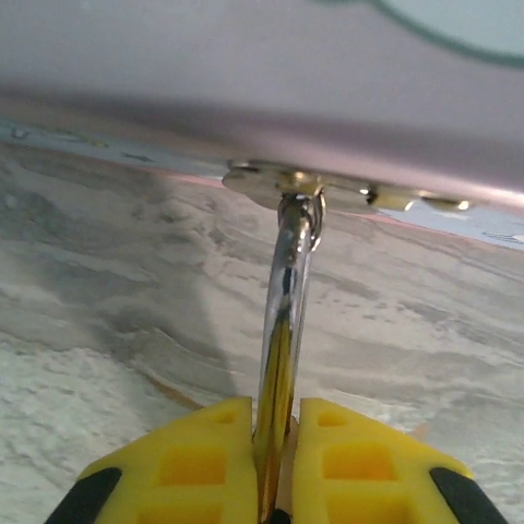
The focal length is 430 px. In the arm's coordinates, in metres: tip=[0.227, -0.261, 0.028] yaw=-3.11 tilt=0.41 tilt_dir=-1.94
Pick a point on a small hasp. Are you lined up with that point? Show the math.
Small hasp: pixel (294, 183)
Spot straight below the gripper: (262, 398)
Gap right in the picture ≈ 0.000 m
Gap up in the picture ≈ 0.049 m
Picture right, in the arm's axes = (cos(yaw), sin(yaw)) = (cos(-3.11), sin(-3.11)) = (-1.000, -0.032)
Picture up, in the arm's axes = (-sin(yaw), cos(yaw)) = (0.032, -1.000)
Move = gap right × picture right + gap up × picture up = 0.000 × (-1.000, -0.032) + 0.049 × (0.032, -1.000) = (0.002, -0.049) m
Target = tip + move = (0.227, -0.261) + (0.002, -0.049) = (0.229, -0.310) m
Distance to move = √(0.002² + (-0.049)²) = 0.049 m
Lined up (within 0.02 m)? 0.049 ≥ 0.02, so no
